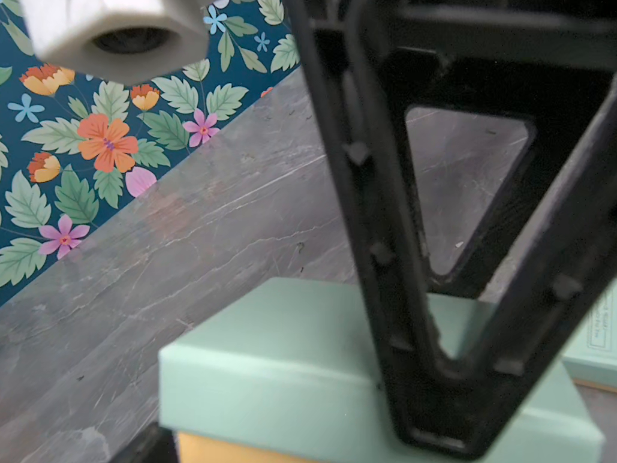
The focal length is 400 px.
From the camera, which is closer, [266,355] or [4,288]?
[266,355]

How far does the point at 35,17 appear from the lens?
92 millimetres

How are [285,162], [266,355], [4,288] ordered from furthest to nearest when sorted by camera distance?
[4,288] → [285,162] → [266,355]

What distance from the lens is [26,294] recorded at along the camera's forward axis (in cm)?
54.2

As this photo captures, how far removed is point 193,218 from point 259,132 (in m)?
0.158

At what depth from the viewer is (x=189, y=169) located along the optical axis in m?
0.593

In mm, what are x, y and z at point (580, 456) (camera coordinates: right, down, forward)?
(44, 34, 62)

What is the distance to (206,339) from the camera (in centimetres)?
8.8

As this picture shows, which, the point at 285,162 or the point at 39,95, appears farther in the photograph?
the point at 39,95

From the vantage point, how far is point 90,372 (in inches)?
15.17

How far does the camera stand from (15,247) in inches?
22.19

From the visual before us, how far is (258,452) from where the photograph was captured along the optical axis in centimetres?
8.1

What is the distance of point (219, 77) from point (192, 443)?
610 millimetres

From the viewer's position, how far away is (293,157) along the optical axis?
491mm

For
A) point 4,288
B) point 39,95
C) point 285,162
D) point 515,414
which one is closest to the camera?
point 515,414

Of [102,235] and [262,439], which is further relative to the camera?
[102,235]

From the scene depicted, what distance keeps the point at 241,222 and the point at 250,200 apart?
3.4 cm

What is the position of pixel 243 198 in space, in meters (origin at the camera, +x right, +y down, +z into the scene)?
(-0.071, -0.036, 0.478)

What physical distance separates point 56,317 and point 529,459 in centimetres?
51.1

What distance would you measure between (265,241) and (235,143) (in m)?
0.229

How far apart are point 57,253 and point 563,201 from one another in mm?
648

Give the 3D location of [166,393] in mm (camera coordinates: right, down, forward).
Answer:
(-27, 30, 87)

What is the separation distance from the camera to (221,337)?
8.9 centimetres
